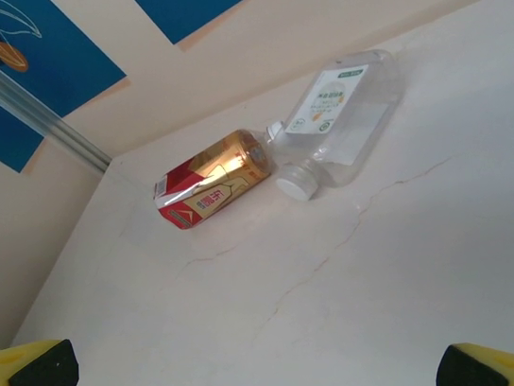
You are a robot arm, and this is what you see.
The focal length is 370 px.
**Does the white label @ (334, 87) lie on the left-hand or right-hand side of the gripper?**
right

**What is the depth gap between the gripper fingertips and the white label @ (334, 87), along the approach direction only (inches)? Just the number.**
13.2

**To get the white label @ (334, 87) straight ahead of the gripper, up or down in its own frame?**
up

